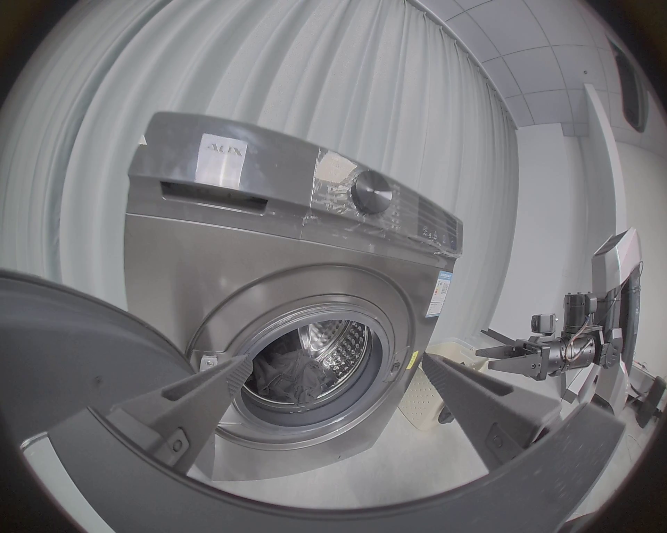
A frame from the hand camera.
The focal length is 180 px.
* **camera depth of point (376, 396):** 0.386 m
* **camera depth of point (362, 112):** 0.656 m
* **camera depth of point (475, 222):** 1.117 m
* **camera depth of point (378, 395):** 0.389 m
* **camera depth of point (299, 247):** 0.217 m
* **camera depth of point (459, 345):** 0.815 m
